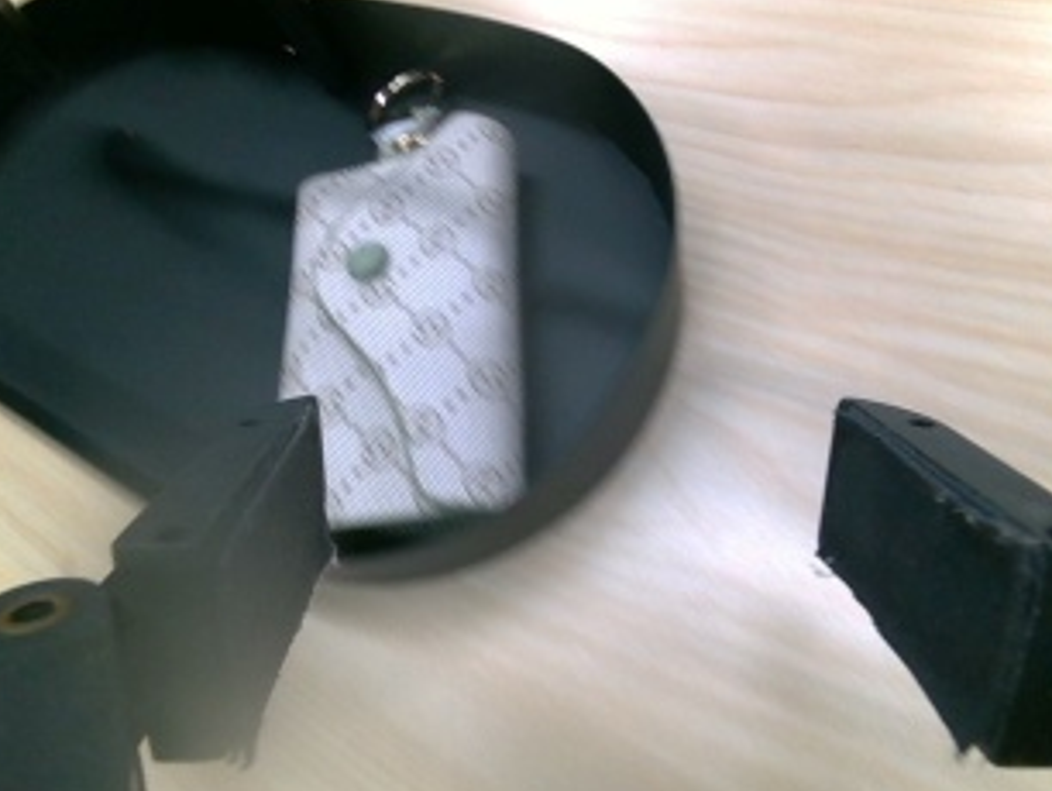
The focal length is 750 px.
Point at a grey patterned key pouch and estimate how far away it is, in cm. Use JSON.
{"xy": [403, 287], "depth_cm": 17.8}
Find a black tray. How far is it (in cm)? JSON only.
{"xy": [70, 259], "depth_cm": 25.7}
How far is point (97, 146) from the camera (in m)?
0.28
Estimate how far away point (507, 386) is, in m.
0.17
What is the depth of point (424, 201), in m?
0.19
